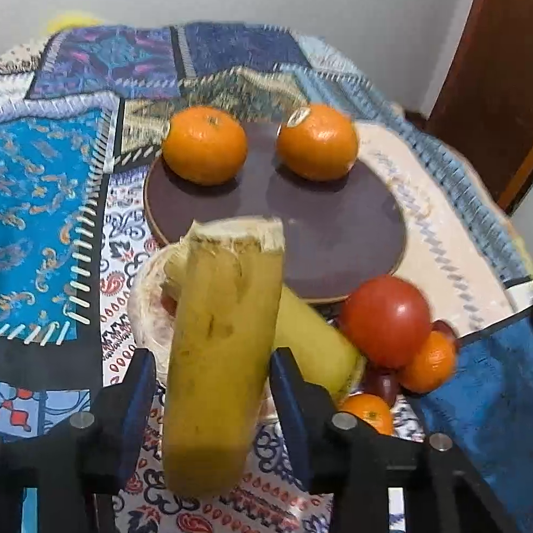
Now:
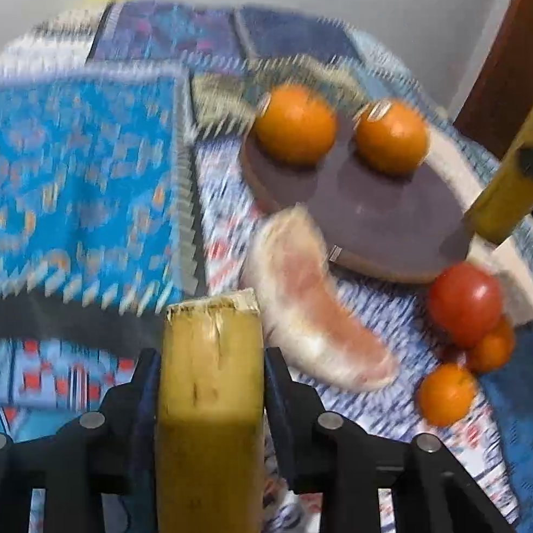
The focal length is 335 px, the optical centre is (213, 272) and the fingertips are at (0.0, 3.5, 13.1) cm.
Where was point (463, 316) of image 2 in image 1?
[381, 336]
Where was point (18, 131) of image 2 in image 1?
out of view
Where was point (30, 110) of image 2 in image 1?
out of view
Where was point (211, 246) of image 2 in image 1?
[105, 283]
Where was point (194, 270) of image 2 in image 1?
[87, 308]
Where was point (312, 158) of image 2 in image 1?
[221, 177]
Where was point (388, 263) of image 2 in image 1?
[304, 280]
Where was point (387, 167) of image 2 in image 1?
[313, 174]
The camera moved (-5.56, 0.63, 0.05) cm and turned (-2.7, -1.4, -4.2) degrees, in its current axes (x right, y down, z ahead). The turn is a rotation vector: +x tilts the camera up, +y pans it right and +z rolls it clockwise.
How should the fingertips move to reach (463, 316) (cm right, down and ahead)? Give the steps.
In image 1: (381, 336)
Lens distortion: too large to triangulate
Depth ≈ 14.2 cm
Right of the camera ≈ 13.5 cm
Down from the camera ≈ 2.4 cm
From the fingertips = (right, down, depth) − fingertips = (13.5, 2.4, 14.2) − (0.0, 3.5, 13.1) = (13.5, -1.1, 1.1) cm
Would closing now pinch that exact spot? no
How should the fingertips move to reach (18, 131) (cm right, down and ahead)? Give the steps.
In image 1: out of view, so can't triangulate
Depth ≈ 20.1 cm
Right of the camera ≈ -14.4 cm
Down from the camera ≈ -10.4 cm
From the fingertips = (right, down, depth) − fingertips = (-14.4, -10.4, 20.1) − (0.0, 3.5, 13.1) = (-14.4, -13.9, 7.0) cm
Would closing now pinch that exact spot? no
